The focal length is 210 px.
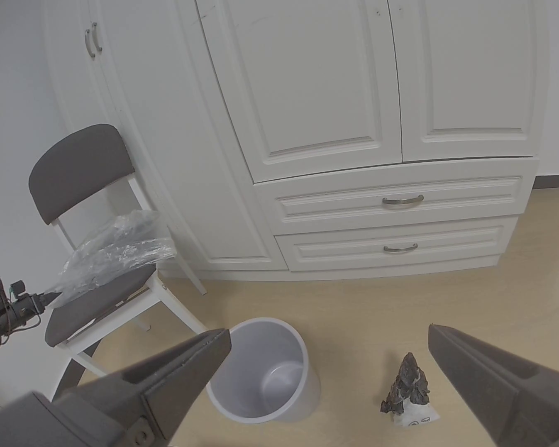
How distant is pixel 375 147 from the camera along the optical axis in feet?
1.483

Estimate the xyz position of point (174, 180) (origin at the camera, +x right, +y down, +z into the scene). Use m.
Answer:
(-0.350, -0.139, 0.685)

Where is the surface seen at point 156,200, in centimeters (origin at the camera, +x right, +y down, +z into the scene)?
(-46.4, -8.3, 77.0)

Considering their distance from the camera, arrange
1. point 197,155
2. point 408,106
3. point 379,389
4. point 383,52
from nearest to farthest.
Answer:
point 383,52, point 408,106, point 379,389, point 197,155

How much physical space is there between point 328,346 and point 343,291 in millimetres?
217

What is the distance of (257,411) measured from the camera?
17.84 inches

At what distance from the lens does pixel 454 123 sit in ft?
1.161

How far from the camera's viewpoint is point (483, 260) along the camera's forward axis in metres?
0.537

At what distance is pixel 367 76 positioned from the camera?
0.367 meters

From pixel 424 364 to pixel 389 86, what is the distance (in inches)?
27.84

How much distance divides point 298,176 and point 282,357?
1.675 feet

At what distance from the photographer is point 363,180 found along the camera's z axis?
0.496 meters

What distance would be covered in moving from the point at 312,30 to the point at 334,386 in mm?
857

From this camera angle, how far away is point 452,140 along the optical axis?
37.5cm

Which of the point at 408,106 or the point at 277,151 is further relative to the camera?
the point at 277,151

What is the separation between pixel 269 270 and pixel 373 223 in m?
0.457

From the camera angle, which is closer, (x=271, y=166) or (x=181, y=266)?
(x=271, y=166)

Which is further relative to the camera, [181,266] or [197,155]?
[181,266]

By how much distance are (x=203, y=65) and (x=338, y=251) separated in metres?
0.646

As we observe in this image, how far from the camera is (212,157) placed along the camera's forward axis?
0.593 metres

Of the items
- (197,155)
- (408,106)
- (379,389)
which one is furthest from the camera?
(197,155)

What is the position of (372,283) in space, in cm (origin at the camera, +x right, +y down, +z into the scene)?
(33.2, 22.3, 71.9)

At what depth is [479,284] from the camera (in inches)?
20.69
